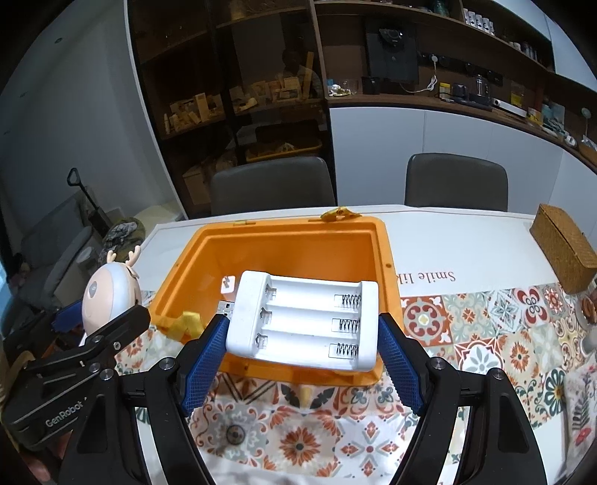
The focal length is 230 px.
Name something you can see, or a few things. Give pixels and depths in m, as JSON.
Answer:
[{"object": "counter", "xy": [466, 238], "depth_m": 0.454}, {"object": "white battery charger", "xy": [304, 320], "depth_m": 0.113}, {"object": "orange bin", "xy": [380, 261], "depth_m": 0.260}]

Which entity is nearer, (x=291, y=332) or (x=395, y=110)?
(x=291, y=332)

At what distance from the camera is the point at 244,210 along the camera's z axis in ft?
2.245

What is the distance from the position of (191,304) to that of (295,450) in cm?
25.6

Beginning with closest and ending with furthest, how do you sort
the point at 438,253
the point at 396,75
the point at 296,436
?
the point at 296,436 → the point at 438,253 → the point at 396,75

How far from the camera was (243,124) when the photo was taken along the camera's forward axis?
1.234 metres

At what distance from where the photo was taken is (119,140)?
3.679ft

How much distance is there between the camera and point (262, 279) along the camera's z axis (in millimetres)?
116

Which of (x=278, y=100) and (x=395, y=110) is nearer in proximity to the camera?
(x=395, y=110)

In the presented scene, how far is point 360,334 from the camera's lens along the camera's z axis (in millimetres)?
100

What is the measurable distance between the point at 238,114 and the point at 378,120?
0.595 m

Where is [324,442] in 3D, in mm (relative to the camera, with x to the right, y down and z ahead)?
(30, 241, 227)

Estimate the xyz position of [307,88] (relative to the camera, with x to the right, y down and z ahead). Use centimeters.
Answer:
(2.2, -70.8, 77.7)

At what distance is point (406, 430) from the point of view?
0.711 feet

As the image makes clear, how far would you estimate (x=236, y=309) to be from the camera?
4.31 inches

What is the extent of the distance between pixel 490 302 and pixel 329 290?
0.408 m

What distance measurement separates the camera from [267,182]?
2.137ft

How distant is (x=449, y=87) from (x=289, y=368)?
1505 millimetres
